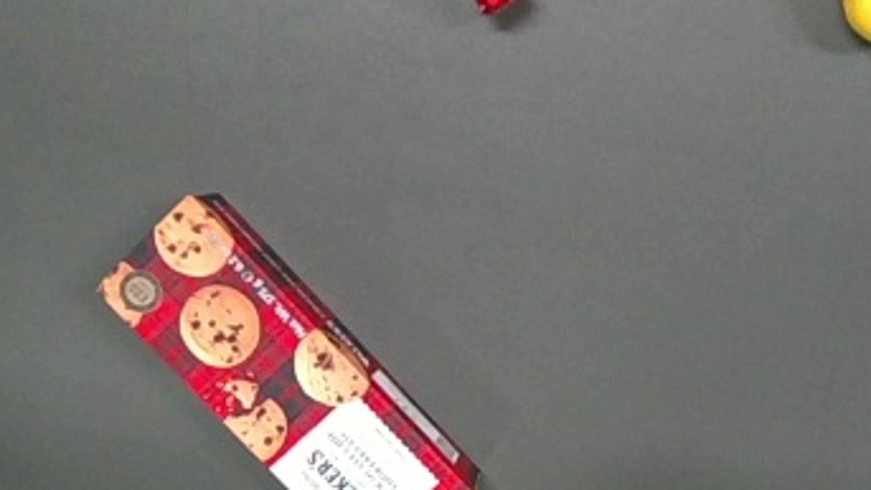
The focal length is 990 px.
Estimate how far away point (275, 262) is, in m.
0.558
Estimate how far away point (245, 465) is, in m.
0.595
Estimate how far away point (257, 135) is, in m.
0.556
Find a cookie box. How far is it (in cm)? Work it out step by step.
Location: (316, 407)
Edges: (236, 435), (346, 330)
Size in pixels = √((346 − 236)² + (435 − 330)²) = 152 px
Actual size ≈ 8.5 cm
Depth = focal length × actual size / size in pixels = 990 × 8.5 / 152 = 55.4 cm
